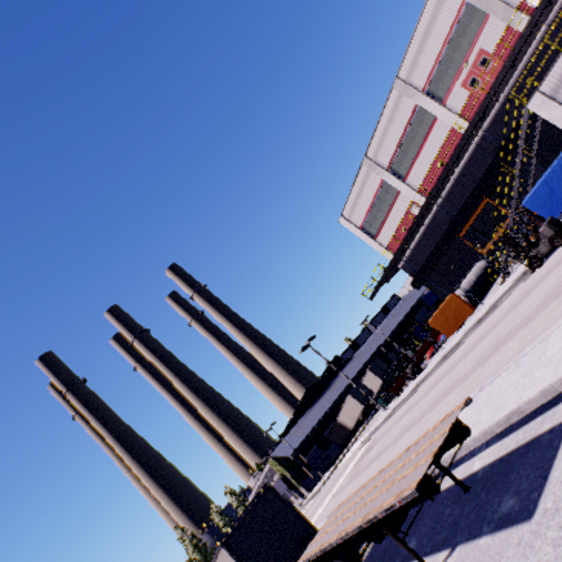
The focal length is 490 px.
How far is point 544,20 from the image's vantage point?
87.0ft

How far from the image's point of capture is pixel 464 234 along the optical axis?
39520 millimetres

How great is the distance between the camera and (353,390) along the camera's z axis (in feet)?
222

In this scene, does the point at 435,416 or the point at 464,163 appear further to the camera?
the point at 464,163

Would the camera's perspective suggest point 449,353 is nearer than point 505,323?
No

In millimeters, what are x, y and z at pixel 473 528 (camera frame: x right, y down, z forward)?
(3800, 4741, 9588)

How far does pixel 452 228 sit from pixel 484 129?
27.8 ft

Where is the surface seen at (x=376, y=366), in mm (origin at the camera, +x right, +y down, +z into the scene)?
(14300, 11881, 70497)

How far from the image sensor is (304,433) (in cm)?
7417

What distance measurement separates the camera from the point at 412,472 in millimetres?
9290

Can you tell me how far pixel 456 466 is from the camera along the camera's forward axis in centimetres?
1366

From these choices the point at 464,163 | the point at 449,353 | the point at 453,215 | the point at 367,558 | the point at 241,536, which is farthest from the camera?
the point at 453,215

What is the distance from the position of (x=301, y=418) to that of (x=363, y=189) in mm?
47223

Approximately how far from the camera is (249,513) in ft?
63.5

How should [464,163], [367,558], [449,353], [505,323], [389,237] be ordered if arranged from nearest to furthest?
[367,558], [505,323], [449,353], [464,163], [389,237]

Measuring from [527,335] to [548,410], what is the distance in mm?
5990

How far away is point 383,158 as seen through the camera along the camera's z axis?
40.8m

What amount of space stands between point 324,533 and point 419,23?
3143cm

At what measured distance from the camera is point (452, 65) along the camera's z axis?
105ft

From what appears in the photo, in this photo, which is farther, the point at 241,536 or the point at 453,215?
the point at 453,215

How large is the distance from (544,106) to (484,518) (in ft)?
66.6

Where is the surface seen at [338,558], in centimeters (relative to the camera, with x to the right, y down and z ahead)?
(168, 735, 1375)

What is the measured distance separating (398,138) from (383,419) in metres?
24.1
